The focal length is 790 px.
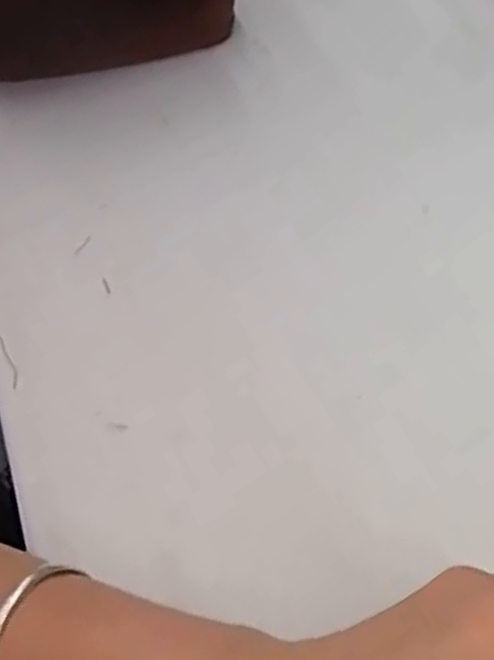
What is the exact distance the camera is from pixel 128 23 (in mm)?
539

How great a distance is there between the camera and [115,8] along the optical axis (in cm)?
52.4

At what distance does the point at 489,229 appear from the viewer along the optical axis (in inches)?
19.09

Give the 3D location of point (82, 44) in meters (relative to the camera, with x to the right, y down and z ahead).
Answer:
(-0.113, -0.197, 0.535)

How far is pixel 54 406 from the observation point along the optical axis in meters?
0.389

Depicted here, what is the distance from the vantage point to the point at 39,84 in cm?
54.6

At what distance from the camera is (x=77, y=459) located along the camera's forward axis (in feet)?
1.237

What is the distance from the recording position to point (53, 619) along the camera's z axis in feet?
0.883

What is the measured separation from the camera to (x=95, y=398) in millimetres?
394

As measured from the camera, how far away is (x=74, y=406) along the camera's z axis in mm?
391

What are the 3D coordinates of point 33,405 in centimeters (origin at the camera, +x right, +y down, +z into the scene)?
(-10.3, 3.5, 39.0)
